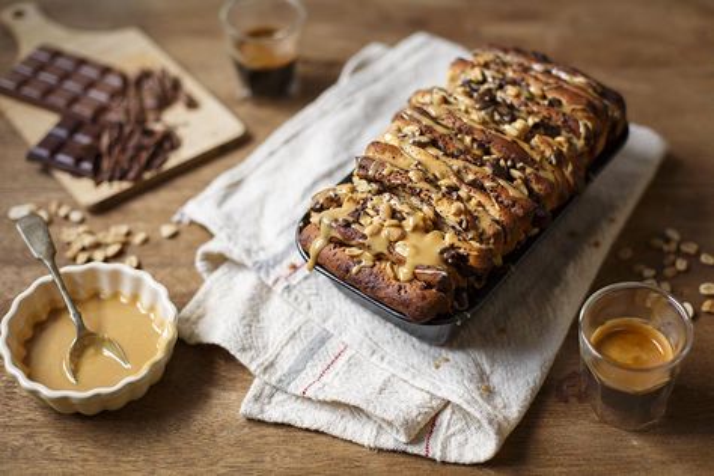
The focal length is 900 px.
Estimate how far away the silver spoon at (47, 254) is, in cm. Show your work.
Edge pixels: (31, 213), (125, 368)
Real size parallel to the image plane ≈ 11.2 cm
Apparent size = sqrt((125 - 31)^2 + (368 - 213)^2) = 181 px
Distance = focal length * real size / apparent size = 900 * 11.2 / 181 = 55.7 cm
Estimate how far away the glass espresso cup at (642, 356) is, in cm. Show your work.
Edge pixels: (634, 282), (634, 430)
Real size parallel to the image plane ≈ 8.8 cm
Apparent size = 430 - 282 = 148 px
Distance = focal length * real size / apparent size = 900 * 8.8 / 148 = 53.5 cm
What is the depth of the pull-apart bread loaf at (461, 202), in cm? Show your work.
Edge pixels: (570, 67), (352, 289)
Real size parallel to the image plane ≈ 19.4 cm
Apparent size = sqrt((570 - 352)^2 + (289 - 67)^2) = 311 px
Distance = focal length * real size / apparent size = 900 * 19.4 / 311 = 56.1 cm
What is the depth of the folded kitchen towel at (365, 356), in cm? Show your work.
Edge pixels: (459, 45), (258, 421)
Real size parallel to the image plane ≈ 27.9 cm
Apparent size = sqrt((459 - 258)^2 + (421 - 45)^2) = 426 px
Distance = focal length * real size / apparent size = 900 * 27.9 / 426 = 58.9 cm
